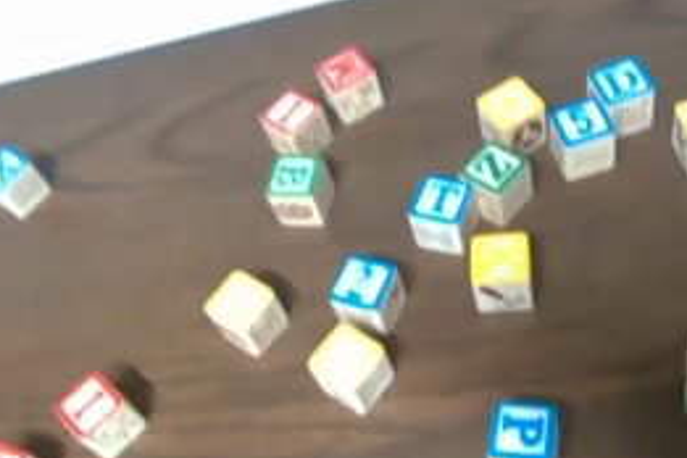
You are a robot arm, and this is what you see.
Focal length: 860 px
Prompt: Please work out how wide the green-edged cube at pixel 301,182 is. Give it in millimeters.
Response: 40 millimeters

Prompt: The green-edged cube at pixel 301,182 — depth? Give it in millimeters.
Response: 501 millimeters

